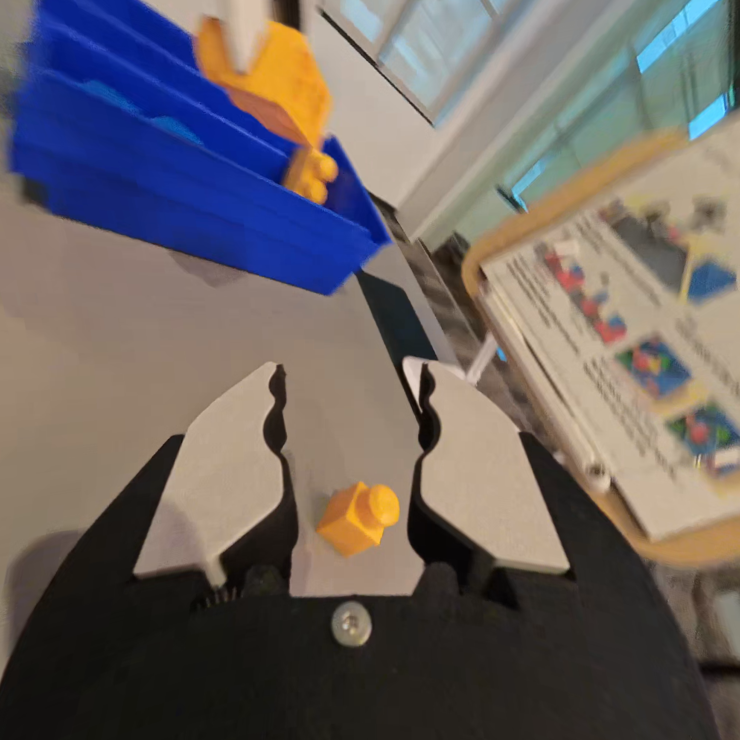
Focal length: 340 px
> Nearer to camera: the point at column 265, row 58, or the point at column 341, row 727?
point at column 341, row 727
> Tell me how far into the scene the point at column 464, row 59 sits, measured from the camera. Measure in cm. Just the number.
273.5
> Between the point at column 265, row 58 and the point at column 286, row 308, what's the distance in cm? Just the number.
21.4
> Work out how far the point at column 692, row 72 is from the camera's viewpoint. Measure in cm. Just the number.
353.9
> distance camera the point at column 467, row 474
Measure in cm. Just the number.
8.0
> Quick sanity check: the point at column 286, row 308 more than 72 centimetres out from the camera?
No
> Estimate depth: the point at column 520, row 204. Measure in cm. Just the number.
415.1
